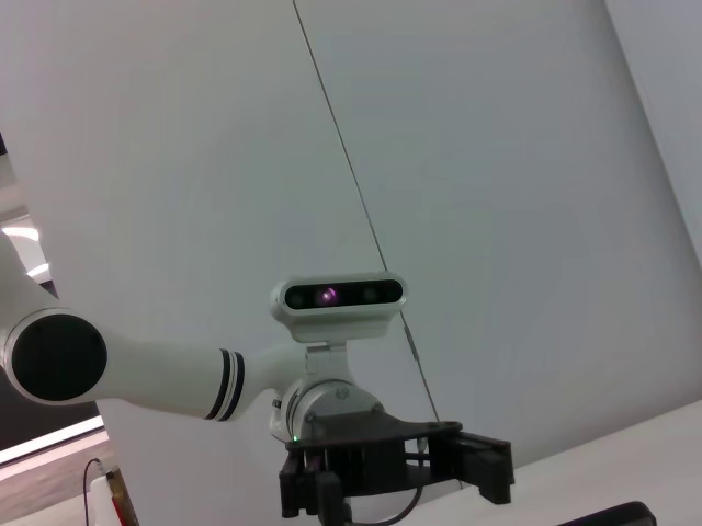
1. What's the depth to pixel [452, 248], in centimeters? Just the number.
88.1
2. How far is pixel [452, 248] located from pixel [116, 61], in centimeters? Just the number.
50.4
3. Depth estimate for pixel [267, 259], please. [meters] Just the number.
0.876
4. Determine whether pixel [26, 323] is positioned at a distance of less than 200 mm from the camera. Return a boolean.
False
